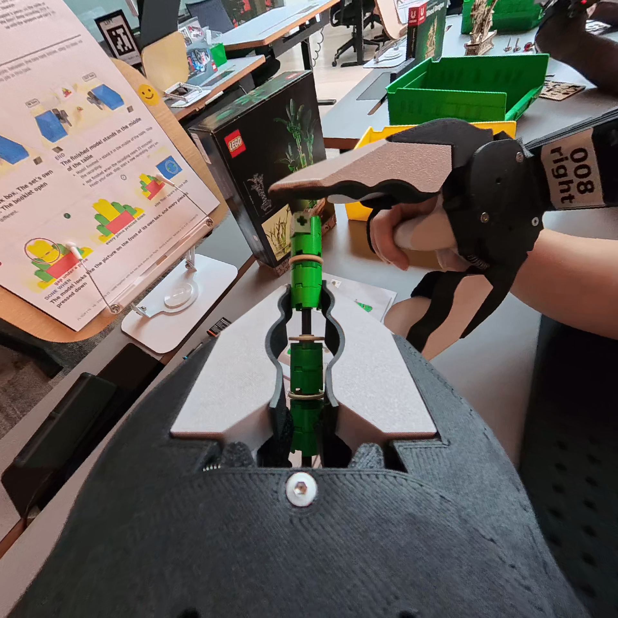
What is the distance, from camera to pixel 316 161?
1.500 feet

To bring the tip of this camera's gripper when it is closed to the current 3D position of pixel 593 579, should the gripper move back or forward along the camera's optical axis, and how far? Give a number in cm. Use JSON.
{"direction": "forward", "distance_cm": 6.1}

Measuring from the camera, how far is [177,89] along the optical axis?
1.62 meters

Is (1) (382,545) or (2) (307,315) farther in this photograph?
(2) (307,315)

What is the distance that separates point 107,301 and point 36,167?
0.17 m

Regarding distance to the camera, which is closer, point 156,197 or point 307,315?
point 307,315

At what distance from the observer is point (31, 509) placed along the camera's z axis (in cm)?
36.4

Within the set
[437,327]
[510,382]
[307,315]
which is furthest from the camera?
[510,382]

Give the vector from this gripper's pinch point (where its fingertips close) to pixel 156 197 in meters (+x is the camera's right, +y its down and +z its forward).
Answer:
(-0.226, -0.151, 0.232)

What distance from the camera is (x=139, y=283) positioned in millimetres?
366

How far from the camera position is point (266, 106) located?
0.35 metres

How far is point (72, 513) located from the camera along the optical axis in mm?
51

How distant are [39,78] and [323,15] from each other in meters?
3.14

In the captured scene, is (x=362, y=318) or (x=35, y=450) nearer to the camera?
(x=362, y=318)

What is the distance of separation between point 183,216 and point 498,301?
42.7cm

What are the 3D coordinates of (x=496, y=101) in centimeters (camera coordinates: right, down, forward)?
(38.2, -42.2, 52.8)

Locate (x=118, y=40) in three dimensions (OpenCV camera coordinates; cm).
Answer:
(-153.2, -215.5, 208.3)

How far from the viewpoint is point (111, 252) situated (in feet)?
1.16

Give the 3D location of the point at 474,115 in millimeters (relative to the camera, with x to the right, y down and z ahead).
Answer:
(365, -426, 570)

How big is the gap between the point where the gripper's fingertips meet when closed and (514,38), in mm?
1446

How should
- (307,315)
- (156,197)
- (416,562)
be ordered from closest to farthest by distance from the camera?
1. (416,562)
2. (307,315)
3. (156,197)

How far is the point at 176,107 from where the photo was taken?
59.56 inches

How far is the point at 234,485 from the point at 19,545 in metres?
0.53

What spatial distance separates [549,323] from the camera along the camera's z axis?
346 mm

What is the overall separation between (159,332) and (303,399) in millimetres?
473

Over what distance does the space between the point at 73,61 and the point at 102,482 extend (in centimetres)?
47.8

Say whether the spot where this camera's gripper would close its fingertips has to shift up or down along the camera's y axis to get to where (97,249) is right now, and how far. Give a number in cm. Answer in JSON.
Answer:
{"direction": "up", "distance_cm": 6.5}
